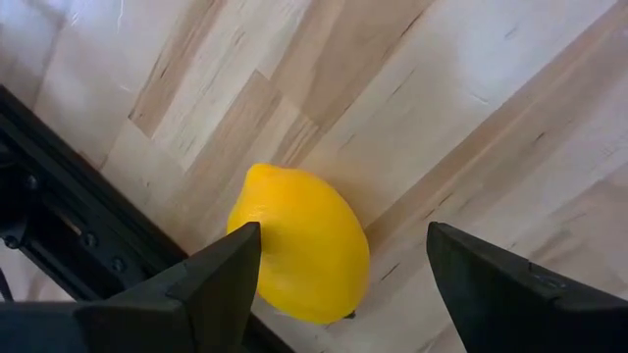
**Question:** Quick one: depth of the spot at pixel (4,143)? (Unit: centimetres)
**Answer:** 16.6

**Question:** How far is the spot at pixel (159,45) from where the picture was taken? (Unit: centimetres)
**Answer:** 15.1

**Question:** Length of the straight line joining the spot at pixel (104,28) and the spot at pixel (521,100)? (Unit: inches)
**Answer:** 7.5

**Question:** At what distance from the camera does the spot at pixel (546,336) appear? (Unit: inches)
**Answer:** 2.3

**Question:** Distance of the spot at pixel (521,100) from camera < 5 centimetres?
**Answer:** Nope

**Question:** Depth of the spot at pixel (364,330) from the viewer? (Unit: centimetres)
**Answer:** 17.0

